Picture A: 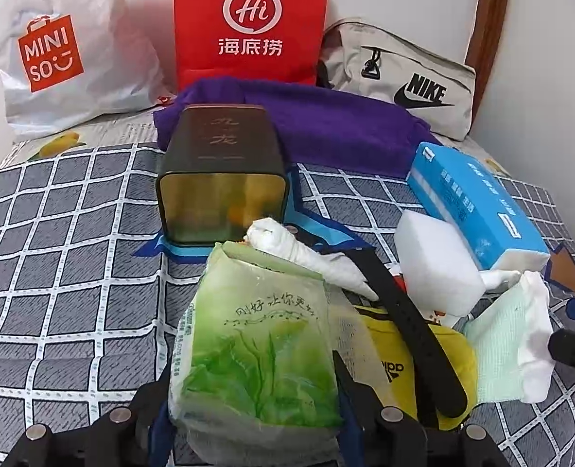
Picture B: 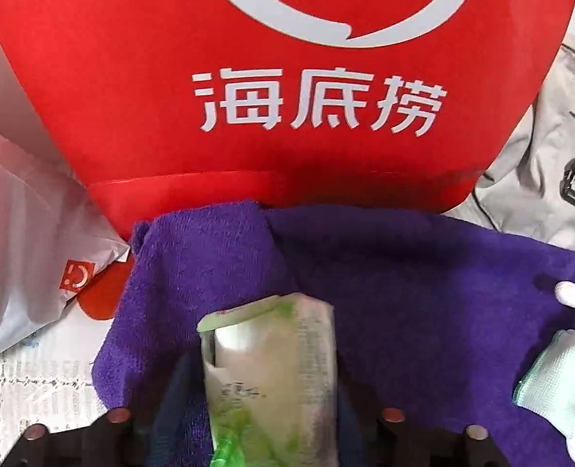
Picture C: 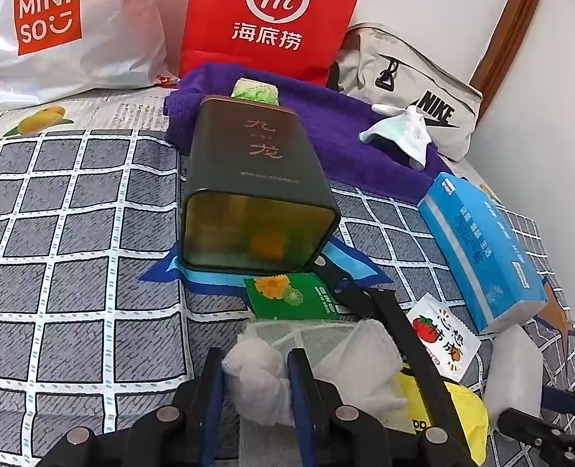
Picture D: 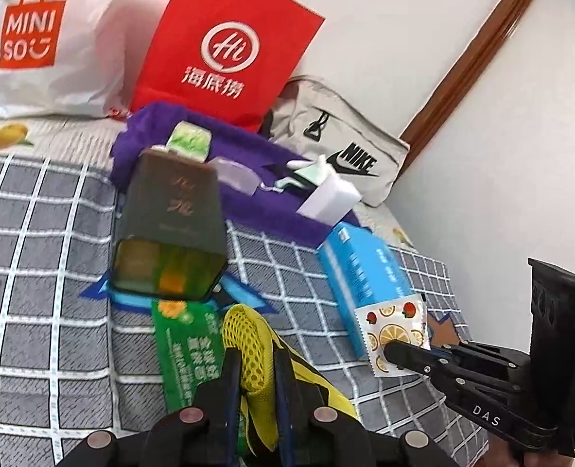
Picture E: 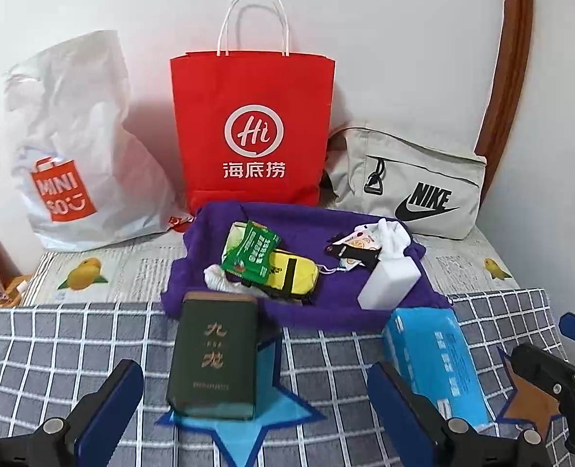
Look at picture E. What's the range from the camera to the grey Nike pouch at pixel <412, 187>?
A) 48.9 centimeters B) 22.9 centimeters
A
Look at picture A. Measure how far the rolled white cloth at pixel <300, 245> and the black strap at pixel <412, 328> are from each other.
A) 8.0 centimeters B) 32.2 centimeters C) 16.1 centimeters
A
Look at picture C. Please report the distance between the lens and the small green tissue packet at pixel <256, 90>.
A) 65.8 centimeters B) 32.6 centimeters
B
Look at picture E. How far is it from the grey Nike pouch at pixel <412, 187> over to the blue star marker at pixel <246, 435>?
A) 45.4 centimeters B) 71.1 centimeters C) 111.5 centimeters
A
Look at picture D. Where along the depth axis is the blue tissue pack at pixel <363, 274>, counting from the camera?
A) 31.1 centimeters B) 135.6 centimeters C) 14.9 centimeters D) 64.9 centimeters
A
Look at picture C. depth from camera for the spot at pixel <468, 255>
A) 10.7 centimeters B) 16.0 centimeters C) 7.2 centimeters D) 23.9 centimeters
D
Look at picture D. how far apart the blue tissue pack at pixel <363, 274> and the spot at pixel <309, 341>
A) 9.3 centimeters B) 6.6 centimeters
A
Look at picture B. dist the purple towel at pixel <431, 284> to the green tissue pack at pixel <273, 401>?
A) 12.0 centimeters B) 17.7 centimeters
A
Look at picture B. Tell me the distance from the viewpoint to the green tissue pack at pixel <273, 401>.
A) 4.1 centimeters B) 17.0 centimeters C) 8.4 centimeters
C
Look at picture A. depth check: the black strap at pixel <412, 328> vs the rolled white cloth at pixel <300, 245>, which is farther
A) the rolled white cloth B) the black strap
A
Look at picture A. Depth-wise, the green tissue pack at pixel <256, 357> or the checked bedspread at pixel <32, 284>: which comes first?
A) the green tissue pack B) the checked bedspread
A
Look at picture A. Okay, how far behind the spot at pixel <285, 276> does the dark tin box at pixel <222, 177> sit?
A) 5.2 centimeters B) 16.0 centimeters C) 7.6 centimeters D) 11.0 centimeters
A
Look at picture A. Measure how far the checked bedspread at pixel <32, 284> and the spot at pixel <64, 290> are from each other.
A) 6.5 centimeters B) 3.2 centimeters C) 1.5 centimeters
B
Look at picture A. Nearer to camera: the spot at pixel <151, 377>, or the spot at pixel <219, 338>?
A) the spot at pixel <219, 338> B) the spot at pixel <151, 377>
A
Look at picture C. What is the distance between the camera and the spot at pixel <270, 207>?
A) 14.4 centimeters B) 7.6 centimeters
A
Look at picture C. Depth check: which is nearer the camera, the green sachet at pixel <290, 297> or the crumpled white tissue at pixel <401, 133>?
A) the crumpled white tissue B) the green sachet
B
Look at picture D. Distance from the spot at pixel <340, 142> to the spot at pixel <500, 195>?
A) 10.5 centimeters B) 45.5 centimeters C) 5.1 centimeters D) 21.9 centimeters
B
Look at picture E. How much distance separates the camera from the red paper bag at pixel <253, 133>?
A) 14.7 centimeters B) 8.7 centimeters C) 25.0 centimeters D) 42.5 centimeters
D
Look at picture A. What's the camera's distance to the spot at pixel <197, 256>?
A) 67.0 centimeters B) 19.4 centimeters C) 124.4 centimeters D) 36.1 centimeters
B
